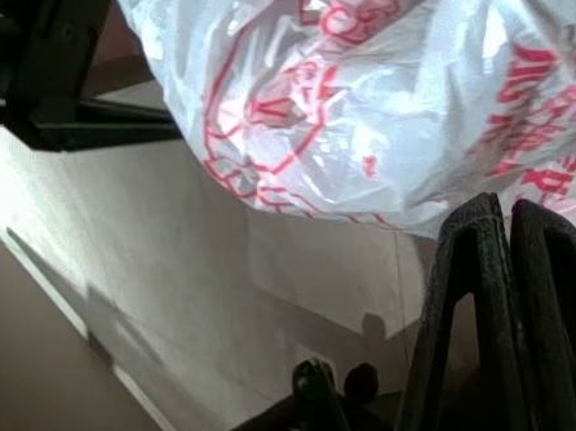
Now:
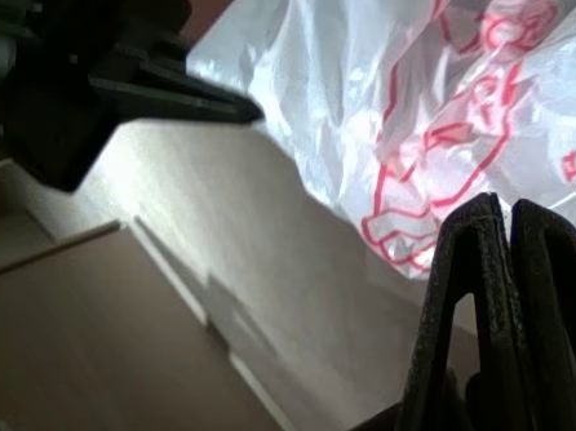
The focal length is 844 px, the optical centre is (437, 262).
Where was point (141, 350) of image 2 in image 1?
[16, 366]
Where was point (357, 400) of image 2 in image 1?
[243, 404]
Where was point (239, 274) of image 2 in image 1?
[120, 283]
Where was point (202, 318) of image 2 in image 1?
[82, 330]
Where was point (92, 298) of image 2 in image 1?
out of view
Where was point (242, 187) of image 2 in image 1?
[119, 193]
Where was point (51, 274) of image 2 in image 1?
out of view
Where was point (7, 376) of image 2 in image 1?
out of view
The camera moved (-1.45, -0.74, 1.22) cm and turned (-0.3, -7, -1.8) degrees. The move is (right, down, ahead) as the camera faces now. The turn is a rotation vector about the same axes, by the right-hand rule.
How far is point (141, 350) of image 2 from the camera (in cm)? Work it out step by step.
Match in image 1: (16, 366)
Lens distortion: small
Corrected for the turn = (16, 366) rotated by (0.3, 7, 1.8) degrees = (135, 345)
Parallax in x = 135 − 141 = -6 px, too small to triangulate
Depth by eye ≈ 145.3 cm
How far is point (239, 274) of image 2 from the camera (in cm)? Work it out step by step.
Match in image 1: (120, 283)
Lens distortion: small
Corrected for the turn = (120, 283) rotated by (0.3, 7, 1.8) degrees = (233, 270)
Parallax in x = 233 − 239 = -6 px, too small to triangulate
Depth by eye ≈ 130.4 cm
